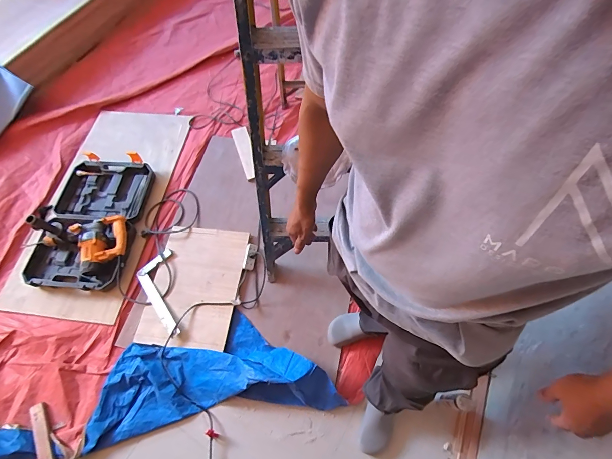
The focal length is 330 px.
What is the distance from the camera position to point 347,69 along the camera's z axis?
24.1 centimetres

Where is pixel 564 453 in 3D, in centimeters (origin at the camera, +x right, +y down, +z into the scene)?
(53.4, 46.2, 67.1)

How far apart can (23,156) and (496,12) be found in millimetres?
2127

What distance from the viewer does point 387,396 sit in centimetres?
92.3

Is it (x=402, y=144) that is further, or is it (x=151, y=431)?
(x=151, y=431)

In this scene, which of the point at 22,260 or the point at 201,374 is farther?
the point at 22,260

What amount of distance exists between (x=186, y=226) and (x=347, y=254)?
1083 mm

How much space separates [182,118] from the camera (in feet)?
5.531

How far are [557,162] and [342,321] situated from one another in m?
1.081

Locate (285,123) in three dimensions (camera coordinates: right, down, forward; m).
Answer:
(-0.100, -0.526, 1.613)

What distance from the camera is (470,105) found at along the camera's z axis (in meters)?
0.188

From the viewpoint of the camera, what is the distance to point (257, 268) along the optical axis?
1.317 meters

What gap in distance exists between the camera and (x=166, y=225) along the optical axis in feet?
4.744

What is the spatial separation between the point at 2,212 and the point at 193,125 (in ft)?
3.124

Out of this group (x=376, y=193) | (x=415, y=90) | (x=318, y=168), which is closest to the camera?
(x=415, y=90)

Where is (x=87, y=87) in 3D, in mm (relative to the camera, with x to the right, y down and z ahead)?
(-1230, -797, 1832)

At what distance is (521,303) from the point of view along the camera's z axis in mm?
296

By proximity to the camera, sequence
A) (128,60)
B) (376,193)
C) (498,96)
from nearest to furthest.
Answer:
(498,96) → (376,193) → (128,60)

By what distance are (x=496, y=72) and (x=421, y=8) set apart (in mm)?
55

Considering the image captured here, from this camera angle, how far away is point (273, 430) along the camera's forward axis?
3.556 ft

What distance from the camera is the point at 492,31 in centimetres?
15.8

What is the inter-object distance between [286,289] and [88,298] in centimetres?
79.3

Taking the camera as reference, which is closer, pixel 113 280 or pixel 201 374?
pixel 201 374
